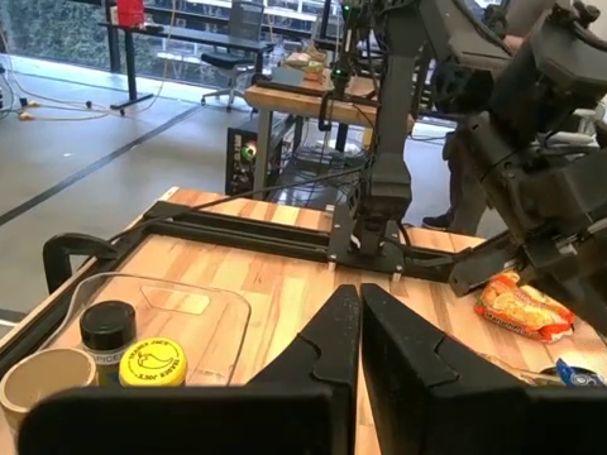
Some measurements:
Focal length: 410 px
- What's the range from the camera to the spot at (128, 124)?
1. 3.88 metres
2. 1.98 metres
3. 1.01 metres
- 1
- How far back from the lens is the spot at (134, 67)?
1. 6.36 metres
2. 4.29 metres
- 2
- Estimate the real-world distance between the spot at (114, 61) and the spot at (128, 124).
1. 1.26 metres
2. 1.78 metres
- 1
- Please tell me the depth of the spot at (474, 154) as seen from the camera.
1. 0.34 metres
2. 0.54 metres
- 1
- Determine whether the spot at (24, 149) is positioned at a distance of less than 5 metres from the camera.
1. Yes
2. No
- 1
- Work out which of the spot at (166, 250) and the spot at (550, 210) is closer to the camera.
1. the spot at (550, 210)
2. the spot at (166, 250)
- 1
- How far does the camera sit from the spot at (114, 61)?
1. 1.42 metres
2. 4.65 metres
3. 2.57 metres
4. 0.79 metres
- 2
